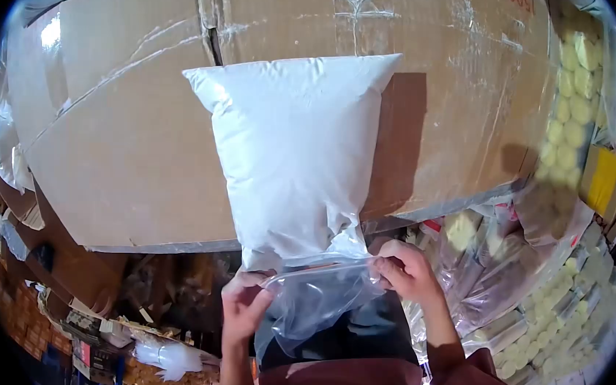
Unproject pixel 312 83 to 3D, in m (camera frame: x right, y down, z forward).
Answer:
(0.003, -0.070, 0.132)

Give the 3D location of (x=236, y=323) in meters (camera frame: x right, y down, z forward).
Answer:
(-0.096, 0.176, 0.256)

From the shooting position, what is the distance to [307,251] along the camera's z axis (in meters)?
0.27

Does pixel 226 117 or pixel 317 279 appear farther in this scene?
pixel 317 279

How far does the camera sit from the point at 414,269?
0.824ft

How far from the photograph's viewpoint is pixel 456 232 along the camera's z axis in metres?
0.77

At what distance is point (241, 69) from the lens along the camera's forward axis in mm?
131

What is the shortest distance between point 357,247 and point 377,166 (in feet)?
0.30

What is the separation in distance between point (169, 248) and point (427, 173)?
39.2 centimetres

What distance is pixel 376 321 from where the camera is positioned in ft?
1.33

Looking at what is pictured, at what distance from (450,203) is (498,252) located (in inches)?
19.05

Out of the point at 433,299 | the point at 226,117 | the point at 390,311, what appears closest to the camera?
the point at 226,117

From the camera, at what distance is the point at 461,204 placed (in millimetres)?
315

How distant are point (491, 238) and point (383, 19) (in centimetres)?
73.9

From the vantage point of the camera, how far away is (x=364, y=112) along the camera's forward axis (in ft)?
0.48

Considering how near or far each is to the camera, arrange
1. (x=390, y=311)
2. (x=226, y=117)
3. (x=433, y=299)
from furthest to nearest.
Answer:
(x=390, y=311), (x=433, y=299), (x=226, y=117)

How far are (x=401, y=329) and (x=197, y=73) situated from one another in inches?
21.43

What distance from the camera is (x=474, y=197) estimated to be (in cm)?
31.2

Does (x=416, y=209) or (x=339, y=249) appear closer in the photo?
(x=339, y=249)

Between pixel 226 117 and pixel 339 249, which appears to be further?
pixel 339 249

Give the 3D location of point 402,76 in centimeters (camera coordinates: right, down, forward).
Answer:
(9.1, -11.0, 18.2)

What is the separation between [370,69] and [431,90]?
103mm

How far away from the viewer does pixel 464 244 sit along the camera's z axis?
745 millimetres
